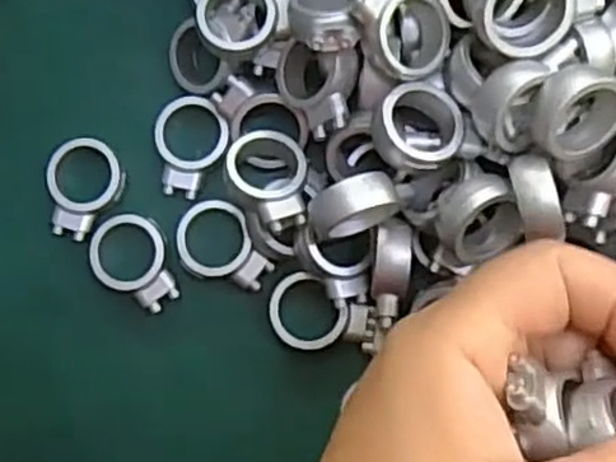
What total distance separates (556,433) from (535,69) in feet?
0.33

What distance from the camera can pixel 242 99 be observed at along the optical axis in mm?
262

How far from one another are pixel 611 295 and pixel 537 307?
0.055 feet

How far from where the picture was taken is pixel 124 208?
276 millimetres

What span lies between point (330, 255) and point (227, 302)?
0.04m

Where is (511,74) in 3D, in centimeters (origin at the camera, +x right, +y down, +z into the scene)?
(5.6, -4.4, 23.1)

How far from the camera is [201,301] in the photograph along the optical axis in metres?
0.27

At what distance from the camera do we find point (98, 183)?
0.886ft

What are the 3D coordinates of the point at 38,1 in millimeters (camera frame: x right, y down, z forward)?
(-98, -84, 285)

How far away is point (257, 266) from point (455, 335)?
3.69 inches

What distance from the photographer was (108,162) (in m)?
0.27

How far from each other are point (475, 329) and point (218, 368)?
0.11 meters

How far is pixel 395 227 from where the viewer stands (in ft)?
0.84

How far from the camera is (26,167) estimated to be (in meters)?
0.28

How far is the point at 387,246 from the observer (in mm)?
253

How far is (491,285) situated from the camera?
19.5cm

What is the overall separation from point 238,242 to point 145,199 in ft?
0.12

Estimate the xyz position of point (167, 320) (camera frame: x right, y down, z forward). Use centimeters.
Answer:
(-4.8, 3.0, 27.2)
